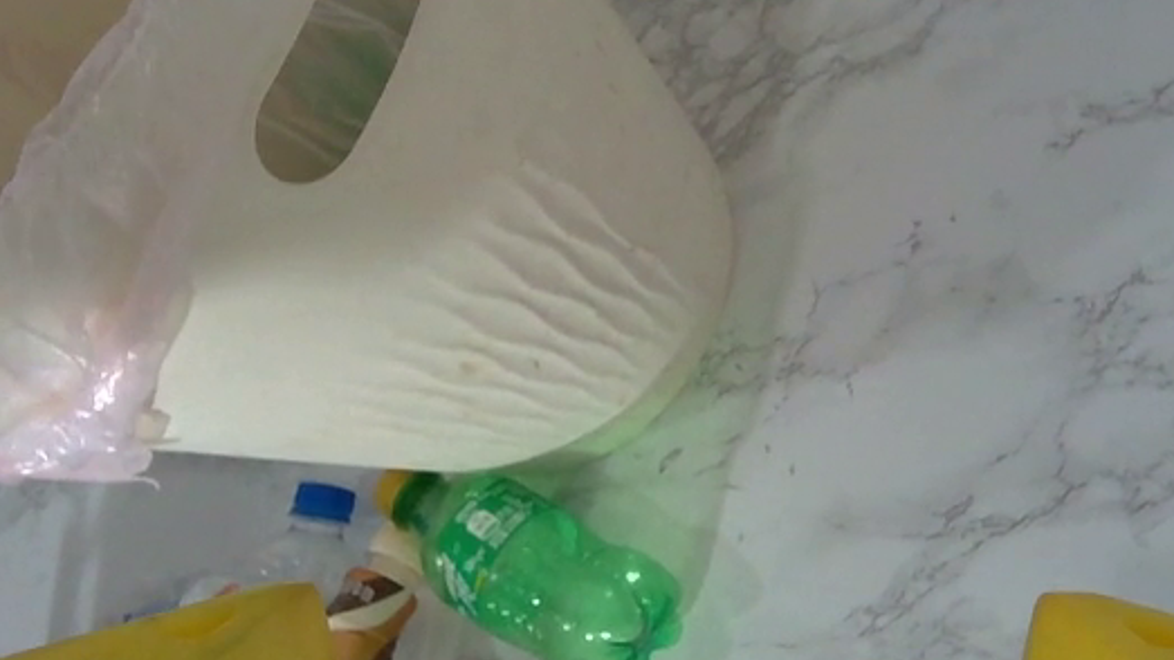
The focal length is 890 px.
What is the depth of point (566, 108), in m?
0.28
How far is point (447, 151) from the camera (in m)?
0.23
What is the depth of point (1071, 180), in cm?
37.5
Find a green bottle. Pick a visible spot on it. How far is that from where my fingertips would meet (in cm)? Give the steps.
Where the fingertips would meet: pixel (678, 637), depth ≈ 9.3 cm
Green bottle: pixel (580, 602), depth ≈ 35.6 cm
Ahead = object depth - fingertip depth = 35.6 - 9.3 = 26.3 cm
Right of the fingertips ≈ -3.8 cm
Down from the fingertips ≈ 8.8 cm
Straight-line distance = sqrt(ahead^2 + right^2 + down^2) = sqrt(26.3^2 + (-3.8)^2 + 8.8^2) = 28.0 cm
